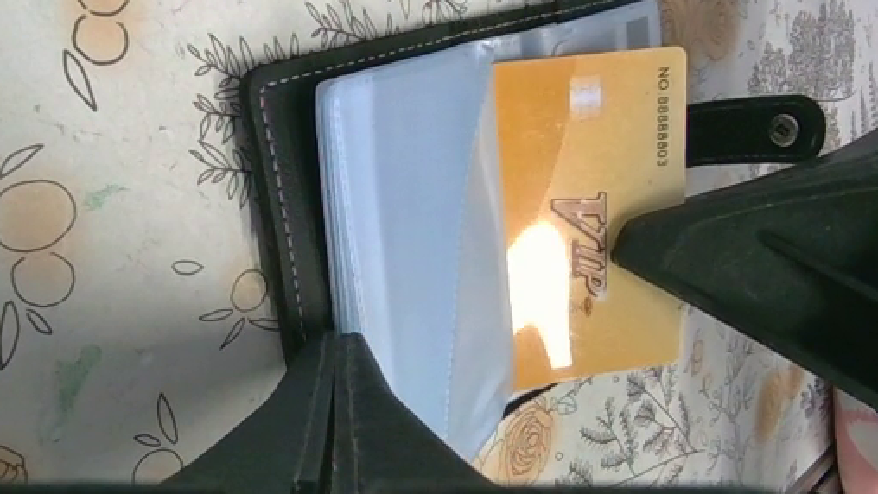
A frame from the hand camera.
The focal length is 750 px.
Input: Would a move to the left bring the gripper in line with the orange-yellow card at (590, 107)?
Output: no
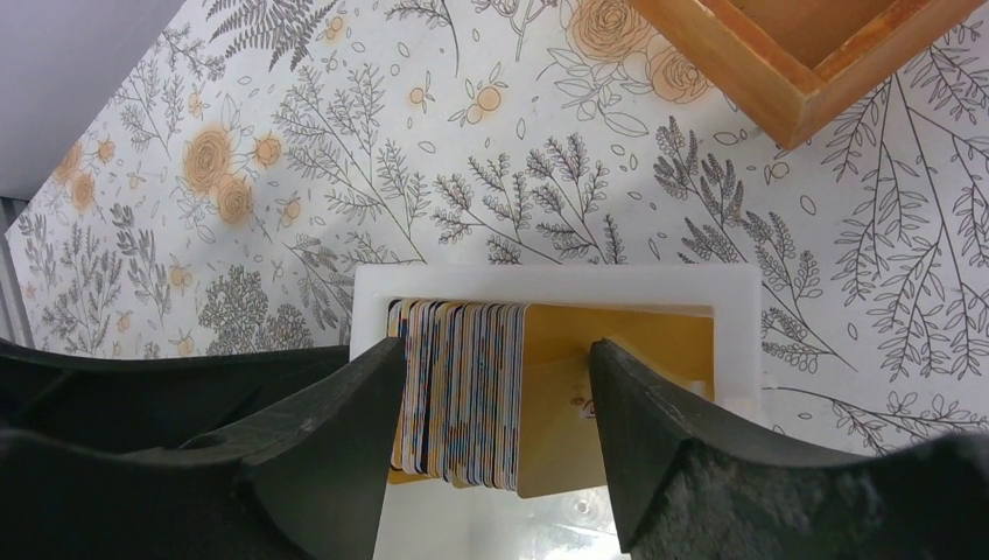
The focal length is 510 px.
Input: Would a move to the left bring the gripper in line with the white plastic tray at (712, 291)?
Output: no
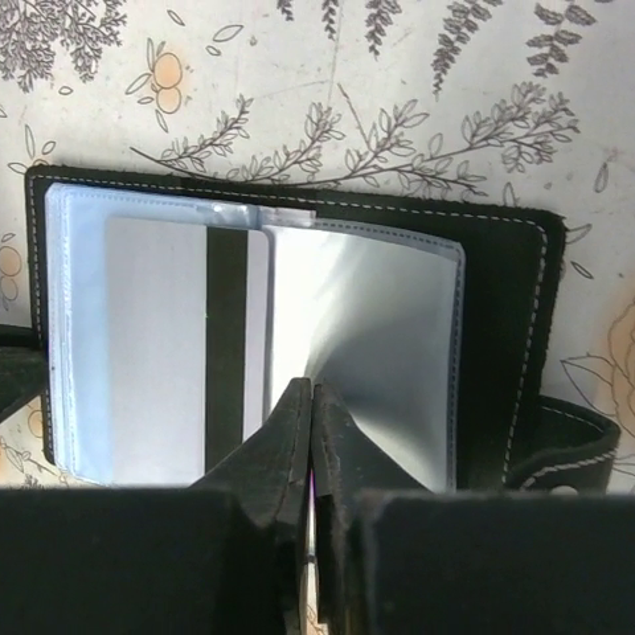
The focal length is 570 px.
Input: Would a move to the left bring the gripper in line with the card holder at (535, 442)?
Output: no
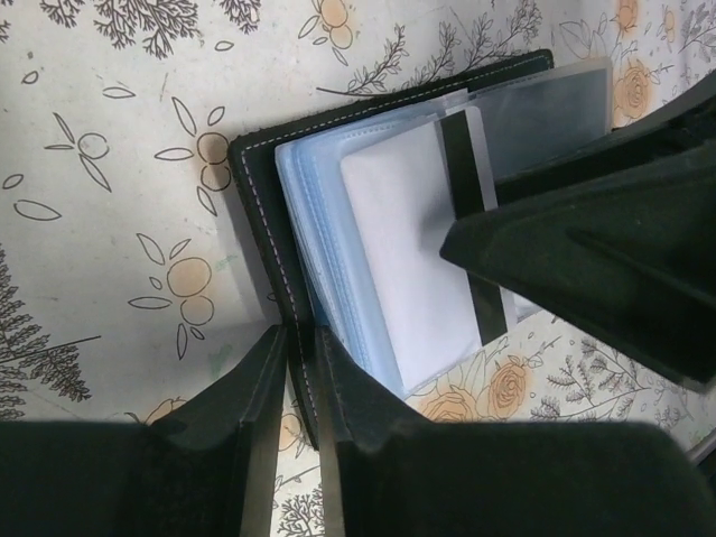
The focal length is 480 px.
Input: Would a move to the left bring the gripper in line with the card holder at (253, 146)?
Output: yes
